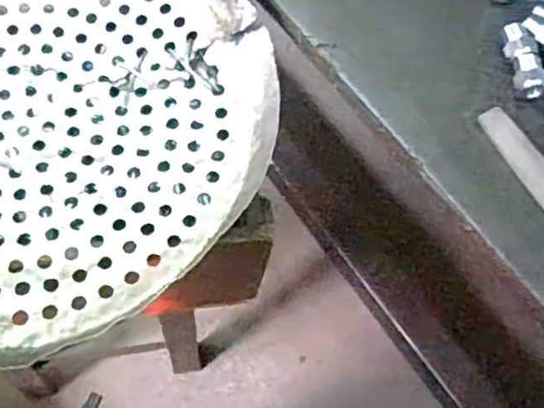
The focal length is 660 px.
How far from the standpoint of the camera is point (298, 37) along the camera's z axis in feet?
1.723

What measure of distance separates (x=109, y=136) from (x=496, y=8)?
32.2 centimetres

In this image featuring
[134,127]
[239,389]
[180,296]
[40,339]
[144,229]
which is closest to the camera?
[40,339]

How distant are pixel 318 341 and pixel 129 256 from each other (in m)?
0.582

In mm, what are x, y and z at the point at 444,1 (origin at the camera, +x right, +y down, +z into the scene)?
(137, -163, 543)

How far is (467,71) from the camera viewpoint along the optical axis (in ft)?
1.691

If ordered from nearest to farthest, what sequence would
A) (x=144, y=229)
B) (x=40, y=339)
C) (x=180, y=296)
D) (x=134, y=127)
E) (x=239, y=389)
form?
(x=40, y=339) < (x=144, y=229) < (x=134, y=127) < (x=180, y=296) < (x=239, y=389)

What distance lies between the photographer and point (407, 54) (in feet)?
1.721

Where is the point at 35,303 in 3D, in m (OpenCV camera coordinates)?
(-0.164, 0.069, 0.444)

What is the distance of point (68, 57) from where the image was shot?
55.2 centimetres

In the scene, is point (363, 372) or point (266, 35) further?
point (363, 372)

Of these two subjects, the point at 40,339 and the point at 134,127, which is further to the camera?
the point at 134,127

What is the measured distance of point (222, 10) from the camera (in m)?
0.534

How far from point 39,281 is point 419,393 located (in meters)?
0.638

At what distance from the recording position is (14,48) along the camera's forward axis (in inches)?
21.61

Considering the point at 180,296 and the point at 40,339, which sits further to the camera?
the point at 180,296

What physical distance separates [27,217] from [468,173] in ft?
1.053

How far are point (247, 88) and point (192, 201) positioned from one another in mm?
104

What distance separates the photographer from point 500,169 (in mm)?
477

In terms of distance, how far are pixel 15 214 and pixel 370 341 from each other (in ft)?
2.083

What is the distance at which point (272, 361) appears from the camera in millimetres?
983

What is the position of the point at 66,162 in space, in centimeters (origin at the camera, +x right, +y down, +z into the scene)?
(-16.2, -3.2, 50.8)

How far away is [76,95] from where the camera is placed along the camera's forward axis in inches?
21.22
